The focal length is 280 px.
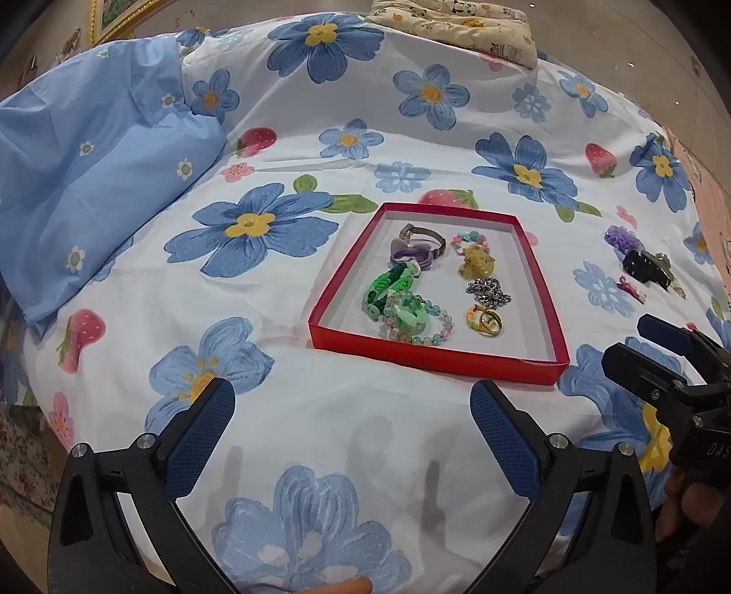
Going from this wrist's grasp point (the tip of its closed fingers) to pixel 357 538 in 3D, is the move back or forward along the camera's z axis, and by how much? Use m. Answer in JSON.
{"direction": "back", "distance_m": 0.032}

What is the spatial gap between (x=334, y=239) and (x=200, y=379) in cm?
24.9

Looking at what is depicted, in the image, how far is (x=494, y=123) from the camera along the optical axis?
0.507 metres

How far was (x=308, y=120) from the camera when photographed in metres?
0.565

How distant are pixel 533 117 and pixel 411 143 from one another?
1.120 ft

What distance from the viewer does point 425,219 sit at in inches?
15.84

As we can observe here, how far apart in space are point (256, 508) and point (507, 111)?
0.801 m

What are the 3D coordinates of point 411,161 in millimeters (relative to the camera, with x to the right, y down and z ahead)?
(126, -295, 536)

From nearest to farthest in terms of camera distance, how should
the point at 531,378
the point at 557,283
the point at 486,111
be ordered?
the point at 531,378 < the point at 557,283 < the point at 486,111

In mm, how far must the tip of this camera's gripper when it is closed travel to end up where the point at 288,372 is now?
60

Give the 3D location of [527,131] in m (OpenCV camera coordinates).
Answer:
(0.428, -0.414, 0.500)

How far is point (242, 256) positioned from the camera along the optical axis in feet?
1.161

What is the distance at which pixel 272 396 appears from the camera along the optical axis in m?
0.157

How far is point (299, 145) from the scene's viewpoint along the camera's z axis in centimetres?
57.8

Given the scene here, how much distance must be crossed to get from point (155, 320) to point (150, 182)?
0.370 metres

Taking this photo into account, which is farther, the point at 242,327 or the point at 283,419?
the point at 242,327

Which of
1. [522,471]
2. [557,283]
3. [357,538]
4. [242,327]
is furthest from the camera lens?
[557,283]

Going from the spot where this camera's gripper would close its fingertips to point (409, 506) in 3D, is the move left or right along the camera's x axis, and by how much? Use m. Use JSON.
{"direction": "right", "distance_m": 0.029}

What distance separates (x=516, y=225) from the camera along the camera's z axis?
355 mm

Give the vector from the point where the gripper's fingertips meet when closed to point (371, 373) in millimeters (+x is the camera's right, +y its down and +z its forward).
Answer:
(12, 11, 44)

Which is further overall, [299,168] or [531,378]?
[299,168]

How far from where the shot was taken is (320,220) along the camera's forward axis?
40.8 cm

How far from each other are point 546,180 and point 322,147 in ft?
1.738

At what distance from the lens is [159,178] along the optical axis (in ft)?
1.450

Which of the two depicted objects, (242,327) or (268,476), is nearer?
(268,476)

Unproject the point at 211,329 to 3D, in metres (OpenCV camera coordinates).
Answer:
(-0.120, 0.025, 0.219)

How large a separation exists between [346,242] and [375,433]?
27.6 cm
